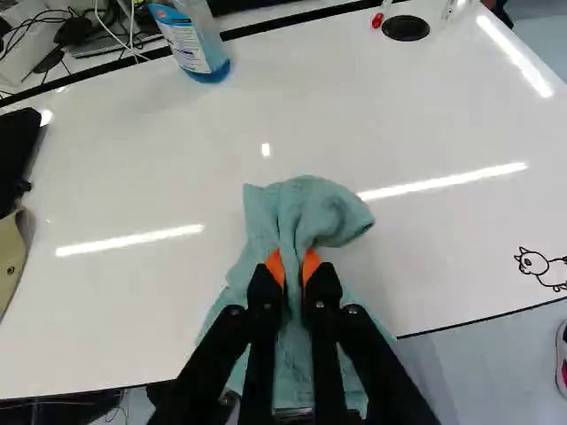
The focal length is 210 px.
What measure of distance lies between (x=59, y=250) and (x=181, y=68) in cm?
39.5

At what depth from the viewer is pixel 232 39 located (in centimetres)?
45.0

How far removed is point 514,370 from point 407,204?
107.3 centimetres

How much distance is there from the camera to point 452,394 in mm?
781

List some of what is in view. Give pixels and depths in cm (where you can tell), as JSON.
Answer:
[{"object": "round black cable grommet", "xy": [406, 27]}, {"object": "white-topped desk", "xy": [159, 292], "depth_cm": 25.7}, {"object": "red-tipped marker", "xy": [378, 19], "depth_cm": 40.3}, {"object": "black-line cow doodle", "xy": [537, 266]}, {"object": "green towel", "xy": [306, 212], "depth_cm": 18.6}]

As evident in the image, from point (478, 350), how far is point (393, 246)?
3.217ft

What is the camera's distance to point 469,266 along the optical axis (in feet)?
0.770

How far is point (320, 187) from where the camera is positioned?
195mm

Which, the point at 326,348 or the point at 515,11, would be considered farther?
the point at 515,11

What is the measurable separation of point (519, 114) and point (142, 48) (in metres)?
0.722

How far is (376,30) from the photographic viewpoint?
1.352ft

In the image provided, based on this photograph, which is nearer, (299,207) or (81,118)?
(299,207)

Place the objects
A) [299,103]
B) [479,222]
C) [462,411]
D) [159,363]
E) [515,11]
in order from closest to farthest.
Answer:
[159,363], [479,222], [299,103], [462,411], [515,11]

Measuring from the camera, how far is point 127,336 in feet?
0.788

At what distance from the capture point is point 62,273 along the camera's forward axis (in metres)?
0.280

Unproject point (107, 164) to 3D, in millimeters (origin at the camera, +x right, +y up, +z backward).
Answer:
(-306, 93, -348)

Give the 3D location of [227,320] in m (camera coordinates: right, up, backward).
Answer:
(-0.036, -0.056, -0.117)

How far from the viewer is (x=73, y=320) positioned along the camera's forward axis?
25.3 centimetres
